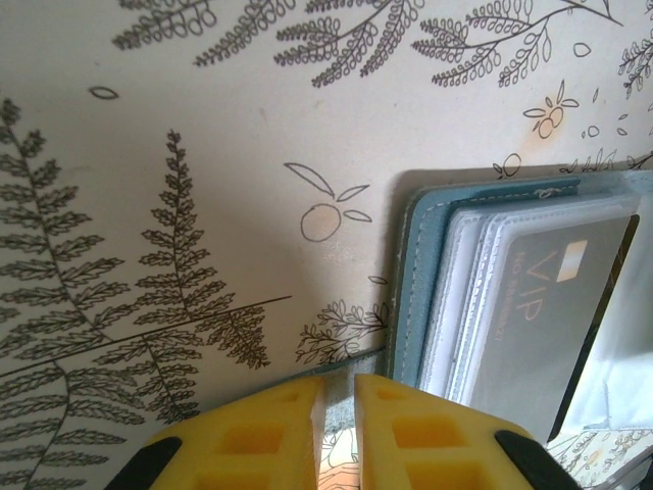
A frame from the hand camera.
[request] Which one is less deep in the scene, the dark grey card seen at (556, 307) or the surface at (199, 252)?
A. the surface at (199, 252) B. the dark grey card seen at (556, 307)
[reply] A
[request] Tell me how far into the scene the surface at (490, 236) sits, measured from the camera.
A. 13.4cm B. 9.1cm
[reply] B
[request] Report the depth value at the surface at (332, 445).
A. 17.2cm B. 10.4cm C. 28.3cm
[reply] B
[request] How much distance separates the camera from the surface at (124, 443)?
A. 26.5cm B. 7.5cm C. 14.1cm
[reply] B
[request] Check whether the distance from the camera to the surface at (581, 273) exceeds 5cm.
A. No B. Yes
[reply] B
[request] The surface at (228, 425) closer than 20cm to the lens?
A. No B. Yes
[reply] B
